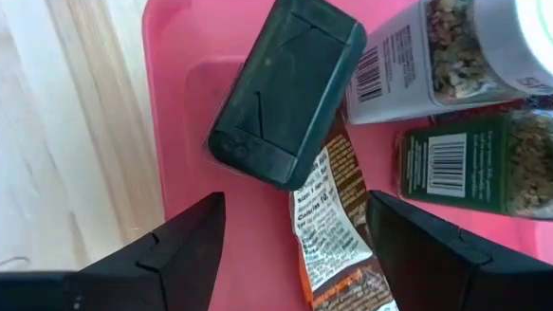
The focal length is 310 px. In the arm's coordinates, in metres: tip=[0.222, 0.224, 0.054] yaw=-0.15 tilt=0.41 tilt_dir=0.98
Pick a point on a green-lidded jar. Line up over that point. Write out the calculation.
Green-lidded jar: pixel (493, 163)
Spot straight below the gripper: (271, 189)
Offset right in the image ≈ 0.079 m
Offset up in the image ≈ 0.016 m
Image right, in the arm's axes = (cos(yaw), sin(yaw)) = (cos(-0.15), sin(-0.15)) = (0.989, -0.149)
Image up, in the arm's axes = (-sin(yaw), cos(yaw)) = (0.149, 0.989)
Move = offset right * image right + offset up * image up = 0.079 * (0.989, -0.149) + 0.016 * (0.149, 0.989) = (0.081, 0.004) m
Goal = tip + move = (0.222, 0.224) + (0.081, 0.004) = (0.303, 0.228) m
Length of the move = sqrt(0.081^2 + 0.004^2) = 0.081 m
Lined up already (within 0.02 m)? 0.081 >= 0.02, so no
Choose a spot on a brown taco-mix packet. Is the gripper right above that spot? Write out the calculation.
Brown taco-mix packet: pixel (345, 286)
Spot straight below the gripper: (271, 189)
Offset right in the image ≈ 0.032 m
Offset up in the image ≈ -0.046 m
Image right, in the arm's axes = (cos(yaw), sin(yaw)) = (cos(-0.15), sin(-0.15)) = (0.989, -0.149)
Image up, in the arm's axes = (-sin(yaw), cos(yaw)) = (0.149, 0.989)
Move = offset right * image right + offset up * image up = 0.032 * (0.989, -0.149) + (-0.046) * (0.149, 0.989) = (0.025, -0.050) m
Goal = tip + move = (0.222, 0.224) + (0.025, -0.050) = (0.247, 0.174) m
Length of the move = sqrt(0.025^2 + (-0.050)^2) = 0.056 m
Lined up (within 0.02 m)? 0.056 >= 0.02, so no
